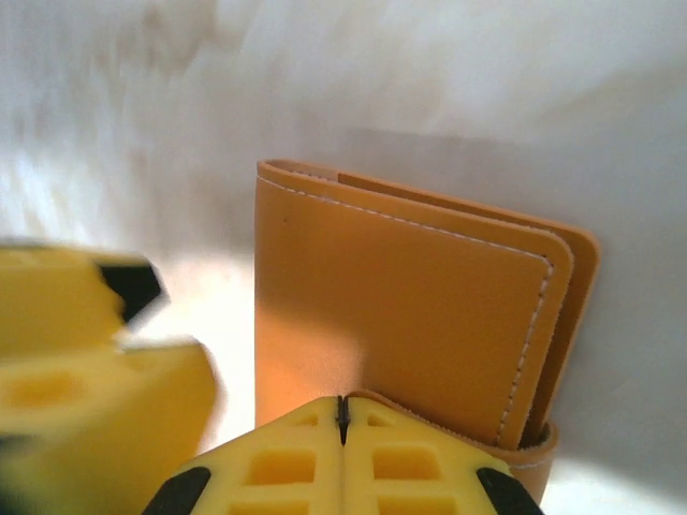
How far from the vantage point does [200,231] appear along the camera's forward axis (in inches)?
5.70

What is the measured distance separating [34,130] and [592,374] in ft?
0.816

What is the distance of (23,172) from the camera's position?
0.226 meters

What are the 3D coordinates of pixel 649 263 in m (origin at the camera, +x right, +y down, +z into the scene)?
(0.052, 0.000, 0.072)

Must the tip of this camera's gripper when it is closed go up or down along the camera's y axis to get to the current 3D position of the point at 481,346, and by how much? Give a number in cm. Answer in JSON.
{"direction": "up", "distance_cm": 2.0}

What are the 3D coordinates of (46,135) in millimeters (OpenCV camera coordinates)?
(-140, -60, 197)

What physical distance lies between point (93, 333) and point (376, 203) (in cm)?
9.6

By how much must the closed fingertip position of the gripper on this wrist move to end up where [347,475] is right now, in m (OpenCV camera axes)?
(0.000, -0.004, -0.032)

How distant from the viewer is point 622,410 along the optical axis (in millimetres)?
80

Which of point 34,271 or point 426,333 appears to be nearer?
point 426,333

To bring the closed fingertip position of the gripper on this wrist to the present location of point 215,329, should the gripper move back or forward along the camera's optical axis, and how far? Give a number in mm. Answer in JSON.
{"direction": "forward", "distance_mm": 62}

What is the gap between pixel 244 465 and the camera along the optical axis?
0.065m

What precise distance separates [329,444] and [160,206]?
0.119m

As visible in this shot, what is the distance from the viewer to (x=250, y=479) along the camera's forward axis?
6.6cm

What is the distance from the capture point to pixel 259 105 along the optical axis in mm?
114

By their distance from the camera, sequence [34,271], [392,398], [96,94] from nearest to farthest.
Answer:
[392,398], [34,271], [96,94]

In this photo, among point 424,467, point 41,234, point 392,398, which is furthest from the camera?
point 41,234

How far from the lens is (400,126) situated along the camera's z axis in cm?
9.2

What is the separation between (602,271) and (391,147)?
0.049 m

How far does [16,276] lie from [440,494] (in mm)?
117

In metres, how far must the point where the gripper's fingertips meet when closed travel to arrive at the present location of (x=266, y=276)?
0.041

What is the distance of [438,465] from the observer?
67 mm

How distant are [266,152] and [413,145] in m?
0.045

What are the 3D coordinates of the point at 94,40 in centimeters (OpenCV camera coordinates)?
(-9.1, -8.1, 15.2)

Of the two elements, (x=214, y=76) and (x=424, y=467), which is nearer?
(x=424, y=467)

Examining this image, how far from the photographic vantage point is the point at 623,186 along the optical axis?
71 millimetres

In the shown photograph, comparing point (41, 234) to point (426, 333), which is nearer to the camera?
point (426, 333)
